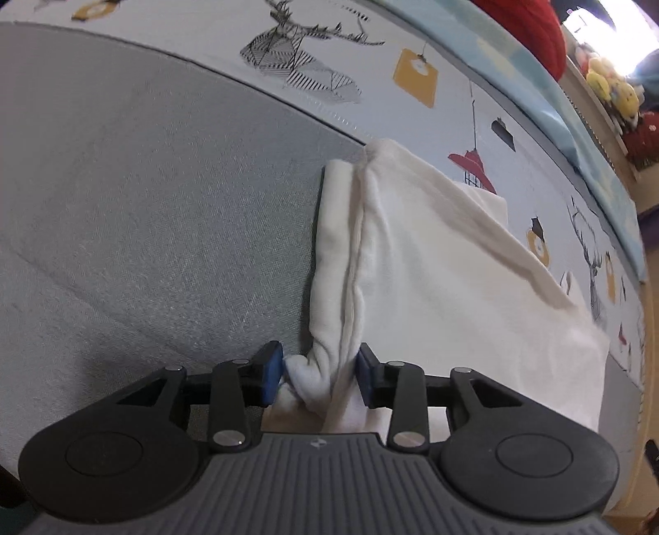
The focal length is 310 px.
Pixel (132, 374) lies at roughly 13.9 cm from the camera.
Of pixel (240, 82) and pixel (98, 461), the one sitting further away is pixel (240, 82).
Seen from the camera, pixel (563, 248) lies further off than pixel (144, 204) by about 20.2 cm.
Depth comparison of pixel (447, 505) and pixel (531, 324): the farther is pixel (531, 324).
